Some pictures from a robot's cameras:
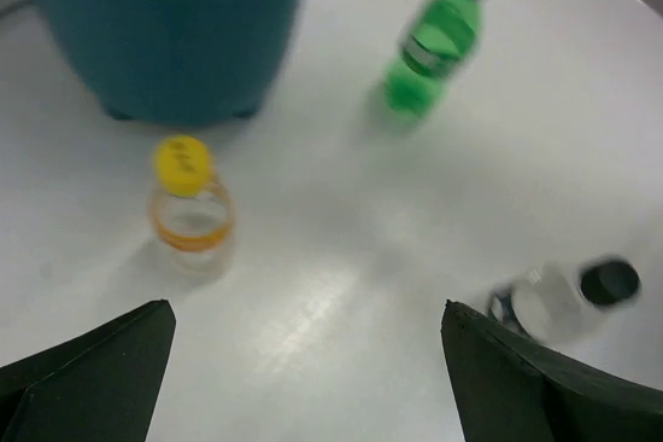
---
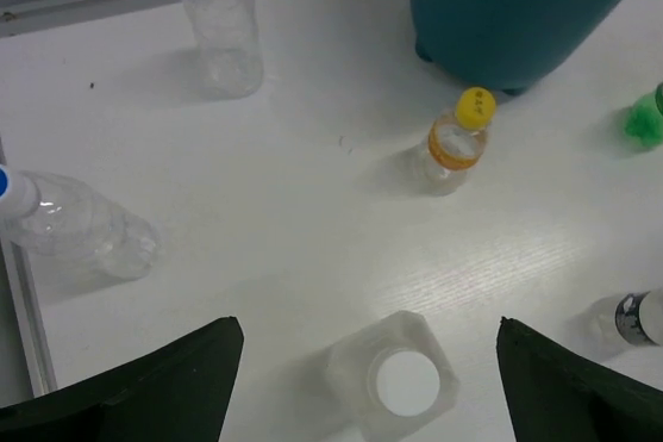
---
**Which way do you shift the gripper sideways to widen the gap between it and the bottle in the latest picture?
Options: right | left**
right

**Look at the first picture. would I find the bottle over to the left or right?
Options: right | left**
right

